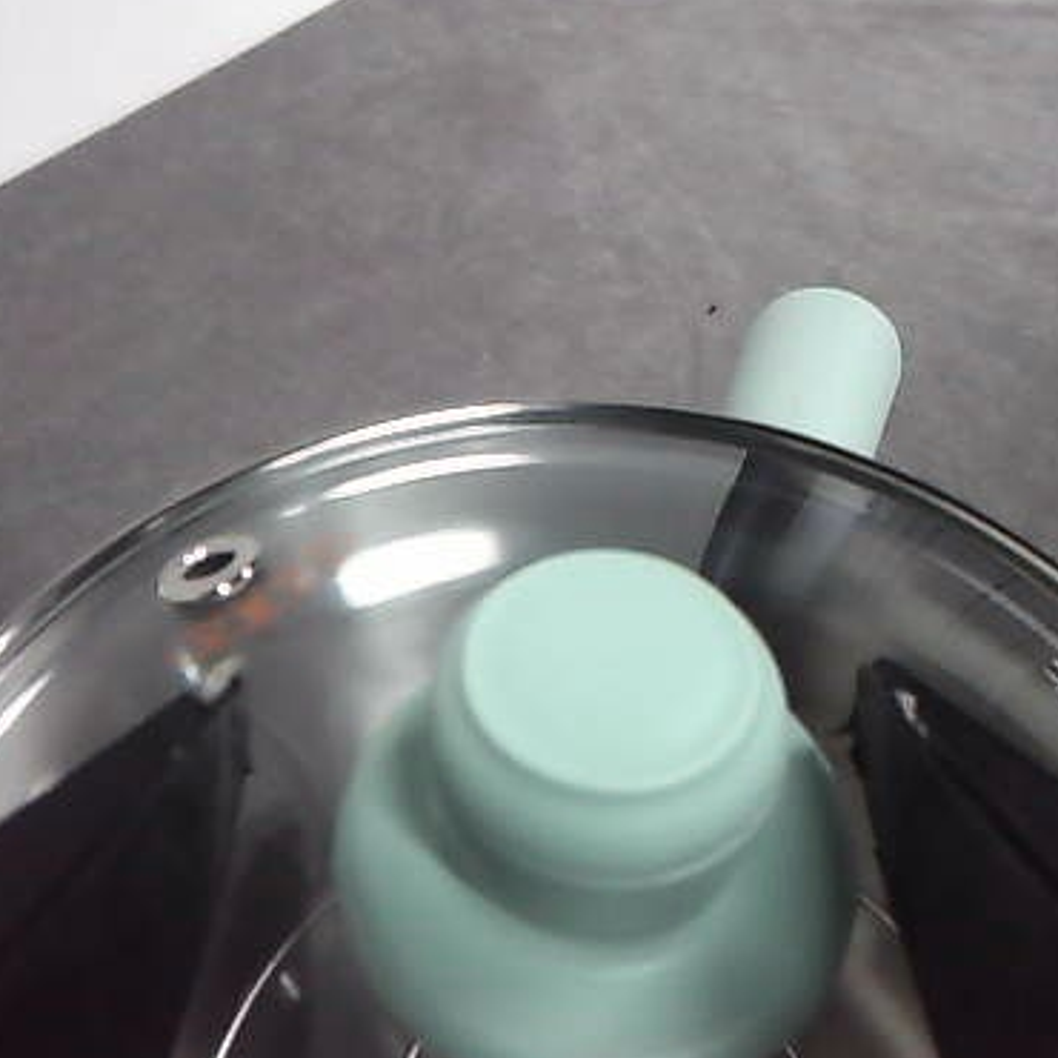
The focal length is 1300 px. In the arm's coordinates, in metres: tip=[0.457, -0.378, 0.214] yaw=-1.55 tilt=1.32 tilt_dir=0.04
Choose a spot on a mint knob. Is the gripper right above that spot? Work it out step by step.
Mint knob: at (601, 807)
Where the gripper would land: (561, 707)
Error right in the picture ≈ 0.004 m
Error up in the picture ≈ -0.019 m
Picture right, in the arm's axes = (cos(yaw), sin(yaw)) = (cos(-1.55), sin(-1.55)) = (0.021, -1.000)
Picture up, in the arm's axes = (-sin(yaw), cos(yaw)) = (1.000, 0.021)
Move = error right · picture right + error up · picture up = 0.004 · (0.021, -1.000) + (-0.019) · (1.000, 0.021) = (-0.019, -0.004) m
New position = tip + move = (0.457, -0.378) + (-0.019, -0.004) = (0.438, -0.382) m
Length of the move = √((-0.019)² + (-0.004)²) = 0.019 m
Lined up (within 0.02 m)? 0.019 < 0.02, so yes
